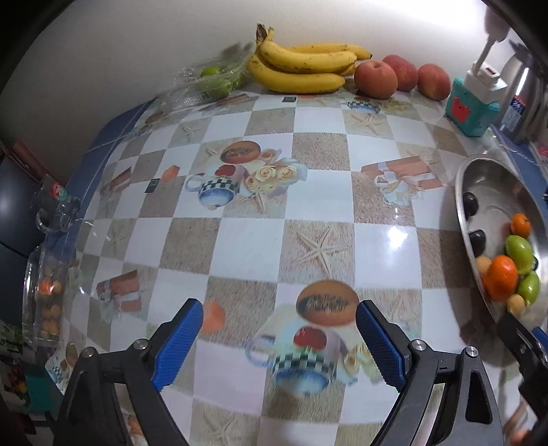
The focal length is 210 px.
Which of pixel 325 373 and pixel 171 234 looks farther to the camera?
pixel 171 234

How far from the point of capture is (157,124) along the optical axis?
32.3 cm

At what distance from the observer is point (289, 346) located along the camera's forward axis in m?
0.156

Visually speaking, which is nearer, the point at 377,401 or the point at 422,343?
the point at 422,343

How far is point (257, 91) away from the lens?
30.6cm

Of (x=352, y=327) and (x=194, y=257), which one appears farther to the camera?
(x=194, y=257)

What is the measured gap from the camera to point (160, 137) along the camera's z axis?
295mm

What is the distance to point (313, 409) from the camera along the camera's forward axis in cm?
13.2

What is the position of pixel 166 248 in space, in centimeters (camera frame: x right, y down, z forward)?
(-12.4, 0.7, 21.1)

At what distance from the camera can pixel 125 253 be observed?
0.720 ft

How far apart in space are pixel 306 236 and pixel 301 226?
11 millimetres

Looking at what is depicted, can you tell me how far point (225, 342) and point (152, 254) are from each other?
0.430ft

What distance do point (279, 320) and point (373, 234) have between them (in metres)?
0.115

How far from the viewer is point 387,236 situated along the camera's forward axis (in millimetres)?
178

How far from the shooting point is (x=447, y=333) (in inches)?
5.23

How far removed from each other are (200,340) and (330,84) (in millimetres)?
378

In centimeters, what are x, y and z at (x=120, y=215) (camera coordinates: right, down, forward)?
(-23.2, -3.8, 24.7)

